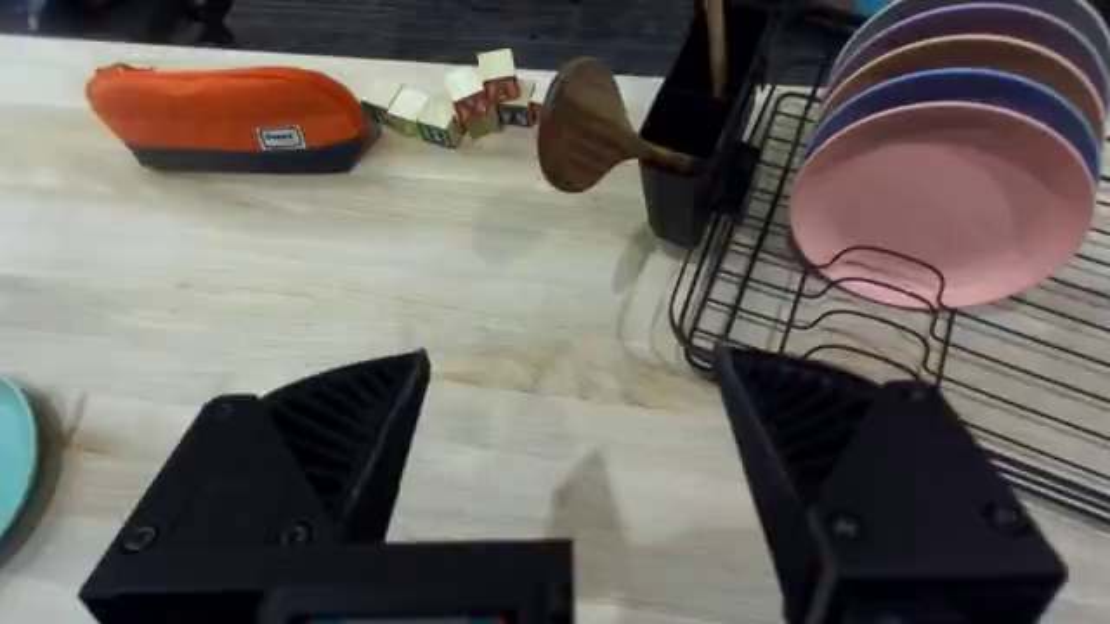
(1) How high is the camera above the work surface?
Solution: 0.473 meters.
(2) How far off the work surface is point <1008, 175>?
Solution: 0.117 meters.
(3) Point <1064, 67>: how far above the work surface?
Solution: 0.167 meters.
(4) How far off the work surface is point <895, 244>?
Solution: 0.047 meters.
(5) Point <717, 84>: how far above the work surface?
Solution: 0.114 meters.
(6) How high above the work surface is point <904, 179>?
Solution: 0.096 meters.
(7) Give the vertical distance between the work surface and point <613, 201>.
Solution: 0.000 meters.
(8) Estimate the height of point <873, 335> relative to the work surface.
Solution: 0.000 meters.
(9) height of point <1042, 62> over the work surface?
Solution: 0.167 meters.
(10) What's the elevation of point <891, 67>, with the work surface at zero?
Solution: 0.143 meters.
